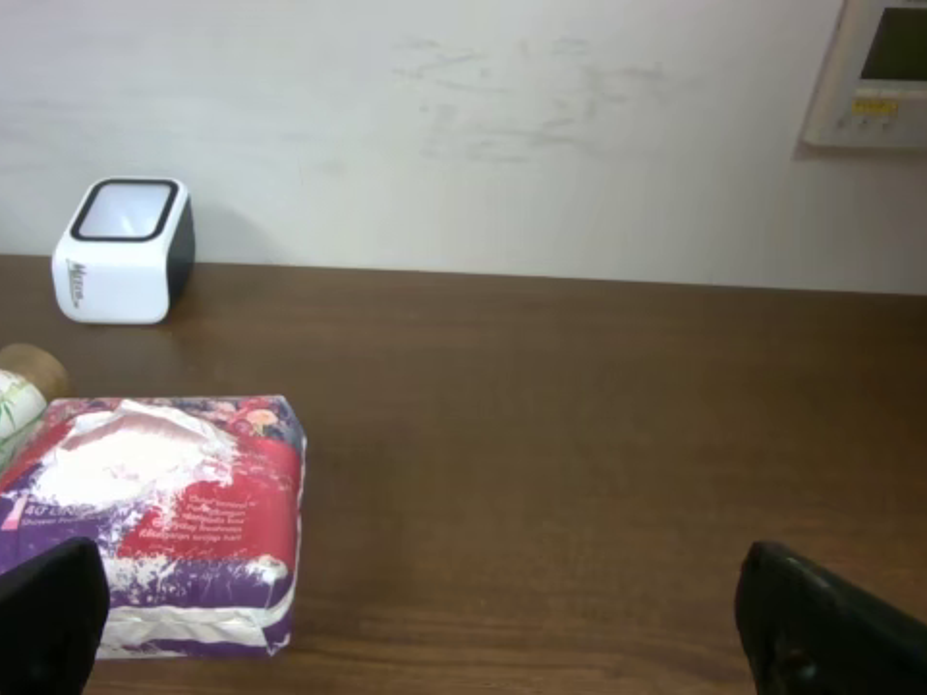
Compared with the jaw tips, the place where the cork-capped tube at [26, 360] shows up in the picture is higher.
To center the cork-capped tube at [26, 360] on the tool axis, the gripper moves 23.3 cm left and 9.1 cm down.
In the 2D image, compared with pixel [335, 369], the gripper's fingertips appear lower.
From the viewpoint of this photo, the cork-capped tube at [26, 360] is 37.2 cm away.
